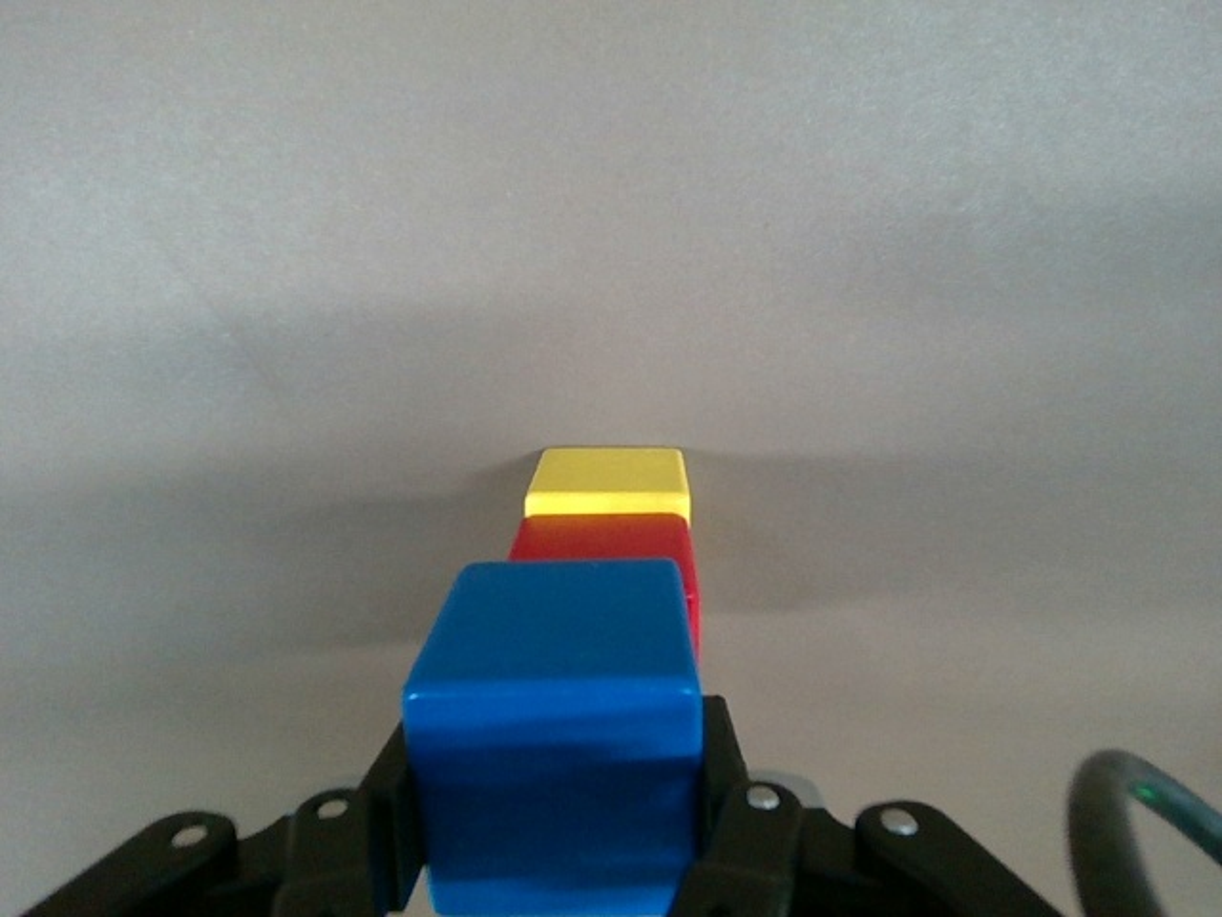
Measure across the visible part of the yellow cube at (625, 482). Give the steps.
Physical size ≈ 4.9 cm
Endpoints: (534, 480), (688, 484)
Apparent size = √((688 - 534)² + (484 - 480)²) = 154 px
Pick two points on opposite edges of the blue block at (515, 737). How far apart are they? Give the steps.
Physical size ≈ 4.9 cm
Endpoints: (407, 737), (701, 737)
Apparent size = 701 - 407 = 294 px
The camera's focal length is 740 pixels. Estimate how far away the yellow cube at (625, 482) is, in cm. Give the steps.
Depth = focal length × physical size / apparent size = 740 × 4.9 / 154 = 23.5 cm
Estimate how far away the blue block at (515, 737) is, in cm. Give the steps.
Depth = focal length × physical size / apparent size = 740 × 4.9 / 294 = 12.3 cm
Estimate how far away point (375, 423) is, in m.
0.263
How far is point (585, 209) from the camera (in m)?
0.239
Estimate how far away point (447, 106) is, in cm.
23.0
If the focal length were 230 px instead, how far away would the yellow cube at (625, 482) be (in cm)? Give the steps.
Depth = focal length × physical size / apparent size = 230 × 4.9 / 154 = 7.3 cm
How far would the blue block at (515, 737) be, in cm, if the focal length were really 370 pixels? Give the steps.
Depth = focal length × physical size / apparent size = 370 × 4.9 / 294 = 6.2 cm
